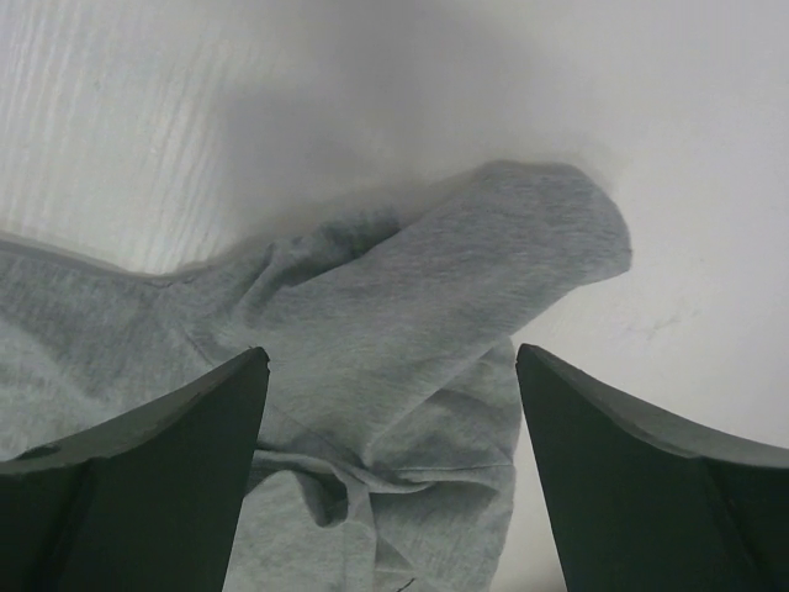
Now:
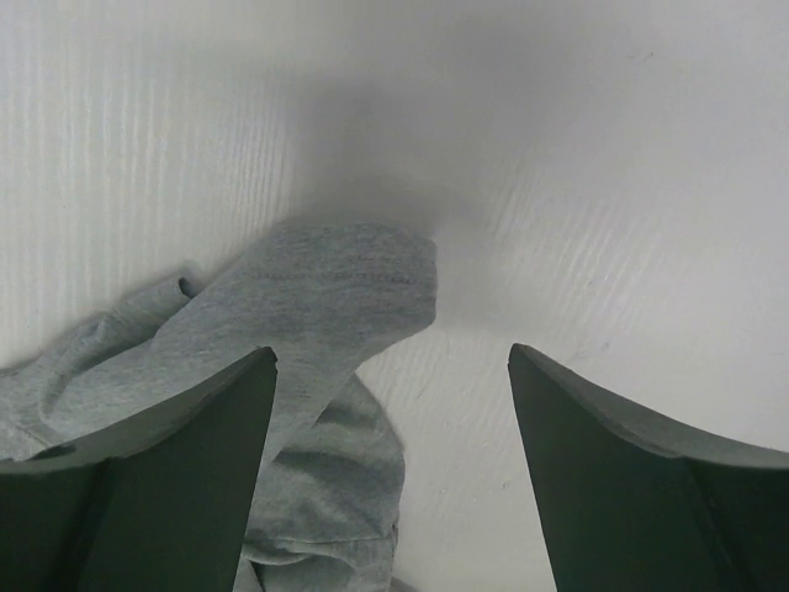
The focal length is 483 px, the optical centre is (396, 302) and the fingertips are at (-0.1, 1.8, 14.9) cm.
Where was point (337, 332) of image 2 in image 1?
[565, 268]
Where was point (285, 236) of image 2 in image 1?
[510, 179]
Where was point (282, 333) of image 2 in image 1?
[518, 264]
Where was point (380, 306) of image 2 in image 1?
[599, 251]
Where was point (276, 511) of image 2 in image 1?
[401, 443]
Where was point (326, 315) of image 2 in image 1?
[559, 252]
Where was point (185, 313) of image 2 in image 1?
[413, 237]
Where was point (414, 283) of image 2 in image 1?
[620, 235]
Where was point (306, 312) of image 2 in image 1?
[543, 247]
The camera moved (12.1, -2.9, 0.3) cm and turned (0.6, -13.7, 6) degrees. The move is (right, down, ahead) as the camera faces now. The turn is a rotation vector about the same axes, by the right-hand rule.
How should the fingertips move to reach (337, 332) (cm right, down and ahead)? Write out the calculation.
Same point in image 1: (565, 268)
Lens distortion: small
Corrected for the turn = (565, 268) rotated by (-0.6, 13.7, -6) degrees = (704, 243)
Shift in x = 704 - 337 = 367 px
Pixels from centre = 704 - 396 = 308 px
Depth = (focal length · move right - pixels from centre · move ahead) / shift = (483 · 12.1 - 308 · 0.3) / 367 = (5844.3 - 92.4) / 367 = 5751.9 / 367 = 15.7 cm
Right of the camera = (x - centre x) · depth / focal length = (337 - 396) · 15.7 / 483 = -1.9 cm
Down from the camera = (y - centre y) · depth / focal length = (332 - 302) · 15.7 / 483 = 1.0 cm
From the fingertips = (right, down, depth) - fingertips = (-1.9, 1.0, 15.7) - (-0.1, 1.8, 14.9) = (-1.8, -0.8, 0.8) cm
Between the fingers? maybe
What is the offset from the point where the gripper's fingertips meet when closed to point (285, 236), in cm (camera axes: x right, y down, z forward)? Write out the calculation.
Same point in image 1: (510, 179)
Lens distortion: small
Corrected for the turn = (510, 179) rotated by (-0.6, 13.7, -6) degrees = (626, 155)
Shift in x = 626 - 285 = 341 px
Pixels from centre = 626 - 396 = 230 px
Depth = (focal length · move right - pixels from centre · move ahead) / shift = (483 · 12.1 - 230 · 0.3) / 341 = (5844.3 - 69) / 341 = 5775.3 / 341 = 16.9 cm
Right of the camera = (x - centre x) · depth / focal length = (285 - 396) · 16.9 / 483 = -3.9 cm
Down from the camera = (y - centre y) · depth / focal length = (236 - 302) · 16.9 / 483 = -2.3 cm
From the fingertips = (right, down, depth) - fingertips = (-3.9, -2.3, 16.9) - (-0.1, 1.8, 14.9) = (-3.8, -4.1, 2.0) cm
Between the fingers? no
